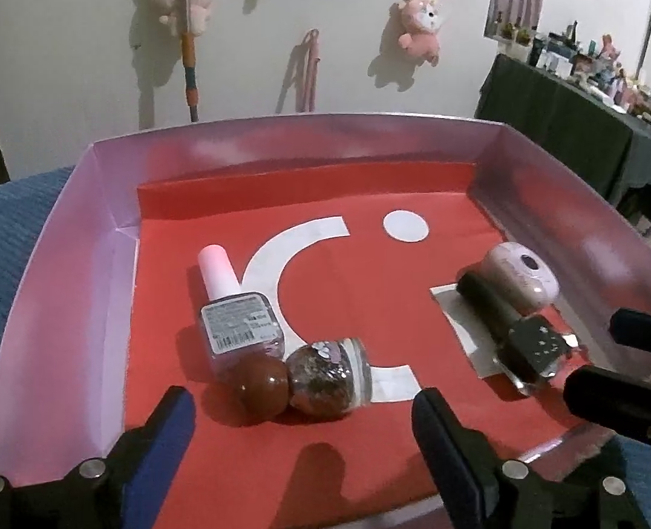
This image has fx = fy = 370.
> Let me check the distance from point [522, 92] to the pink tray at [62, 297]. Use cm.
About 148.6 cm, straight-line.
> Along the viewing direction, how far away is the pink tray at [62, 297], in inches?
That's 5.0 in.
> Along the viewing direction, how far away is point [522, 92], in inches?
Roughly 45.3 in from the viewpoint.
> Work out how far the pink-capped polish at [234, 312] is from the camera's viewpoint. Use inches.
Looks like 6.4 in.
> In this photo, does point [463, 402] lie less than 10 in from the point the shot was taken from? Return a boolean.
true
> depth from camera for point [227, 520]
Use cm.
I'd estimate 11.0 cm.
